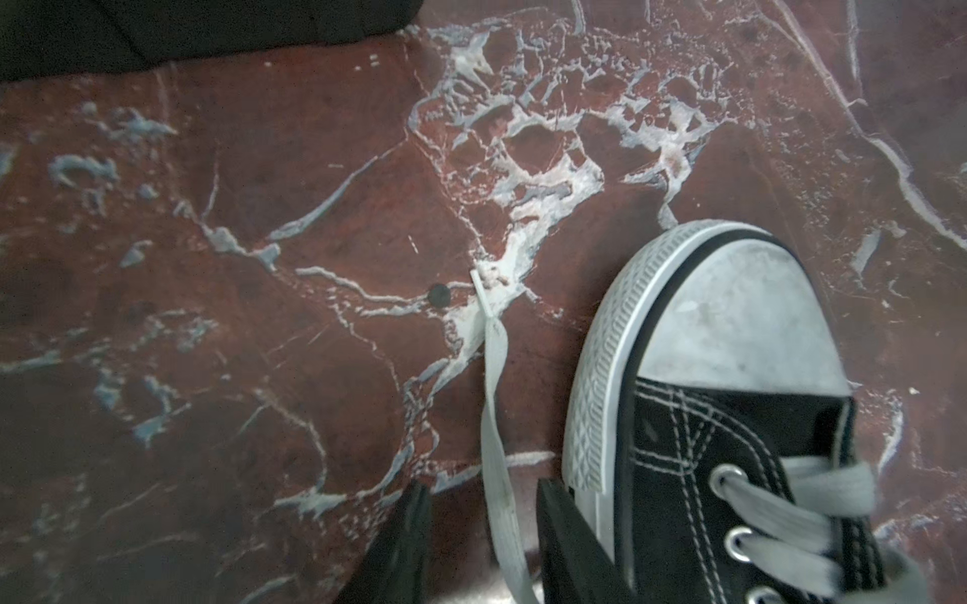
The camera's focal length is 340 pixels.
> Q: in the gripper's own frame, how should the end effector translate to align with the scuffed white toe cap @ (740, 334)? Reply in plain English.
Go 0.075 metres to the right and 0.036 metres up.
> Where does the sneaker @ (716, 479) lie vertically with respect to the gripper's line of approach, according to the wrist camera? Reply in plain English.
0.003 metres up in the tool frame.
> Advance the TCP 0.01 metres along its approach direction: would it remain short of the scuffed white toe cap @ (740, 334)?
yes
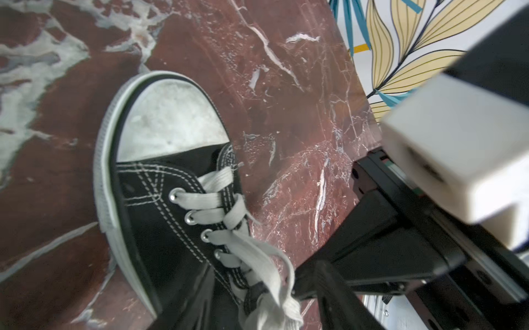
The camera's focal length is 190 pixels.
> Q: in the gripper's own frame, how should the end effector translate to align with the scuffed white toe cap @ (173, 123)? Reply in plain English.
Go 0.055 metres to the left and 0.058 metres up.
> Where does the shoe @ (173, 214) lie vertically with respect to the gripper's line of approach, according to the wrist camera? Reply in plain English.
0.010 metres up in the tool frame.
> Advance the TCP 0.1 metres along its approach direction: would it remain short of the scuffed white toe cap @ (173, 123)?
no
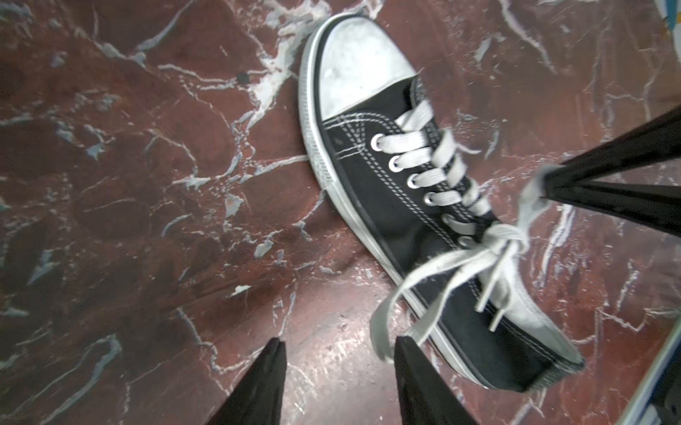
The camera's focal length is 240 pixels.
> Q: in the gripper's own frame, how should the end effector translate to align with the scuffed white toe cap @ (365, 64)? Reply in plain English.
Go 0.015 metres to the right and 0.097 metres up.
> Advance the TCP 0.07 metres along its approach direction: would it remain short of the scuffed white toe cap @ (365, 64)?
yes
